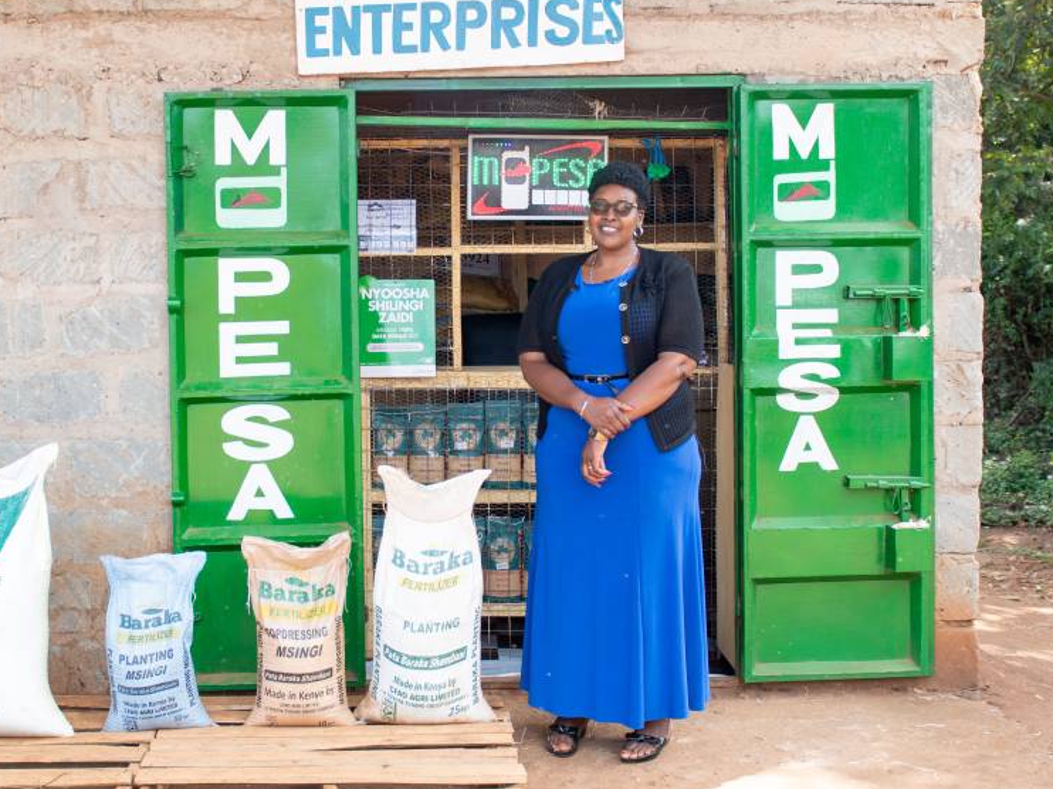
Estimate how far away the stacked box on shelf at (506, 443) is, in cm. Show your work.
Opposite edges: (503, 399), (503, 487)
Actual size ≈ 35.6 cm
Size in the image = 487 − 399 = 88 px
Focal length ≈ 1160 px
Depth = focal length × actual size ÷ size in the image = 1160 × 35.6 ÷ 88 = 469.3 cm
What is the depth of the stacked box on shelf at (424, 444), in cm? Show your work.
Opposite edges: (426, 405), (426, 483)
Actual size ≈ 31.3 cm
Size in the image = 483 − 405 = 78 px
Depth = focal length × actual size ÷ size in the image = 1160 × 31.3 ÷ 78 = 465.5 cm
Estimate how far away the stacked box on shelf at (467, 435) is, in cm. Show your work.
Opposite edges: (465, 402), (465, 472)
Actual size ≈ 28.1 cm
Size in the image = 472 − 402 = 70 px
Depth = focal length × actual size ÷ size in the image = 1160 × 28.1 ÷ 70 = 465.7 cm
